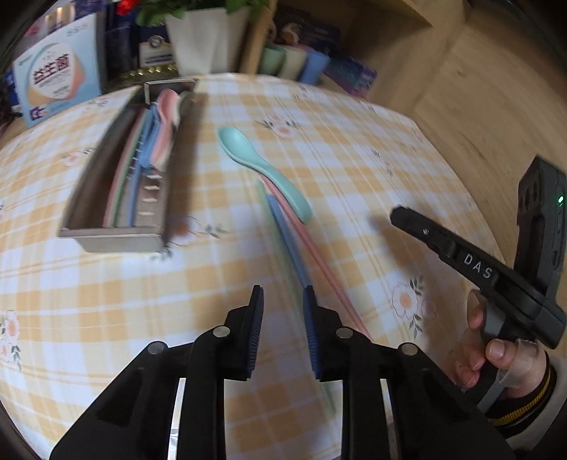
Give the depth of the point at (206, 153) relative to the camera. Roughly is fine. Approximately 0.23 m
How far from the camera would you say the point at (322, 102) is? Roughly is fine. Approximately 0.40 m
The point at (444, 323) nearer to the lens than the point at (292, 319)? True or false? False
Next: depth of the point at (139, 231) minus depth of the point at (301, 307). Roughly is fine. Approximately -0.05 m
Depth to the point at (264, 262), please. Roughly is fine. Approximately 0.18 m
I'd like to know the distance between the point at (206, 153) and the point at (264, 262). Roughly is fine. Approximately 0.15 m
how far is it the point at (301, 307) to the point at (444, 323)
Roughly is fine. Approximately 0.19 m
